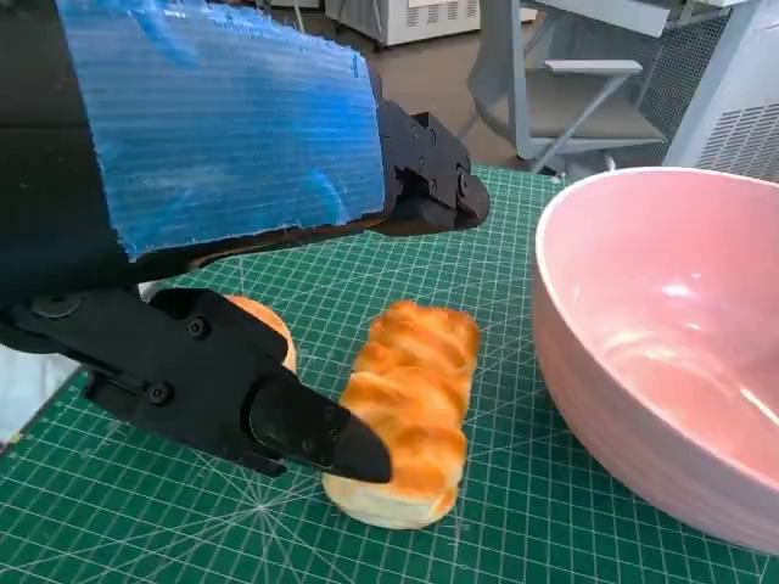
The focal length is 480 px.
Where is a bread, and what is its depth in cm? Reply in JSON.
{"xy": [408, 408], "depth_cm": 20.2}
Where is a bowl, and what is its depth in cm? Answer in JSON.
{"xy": [663, 353], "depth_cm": 27.8}
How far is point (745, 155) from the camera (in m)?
1.58
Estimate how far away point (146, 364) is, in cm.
7.3
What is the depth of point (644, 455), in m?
0.16
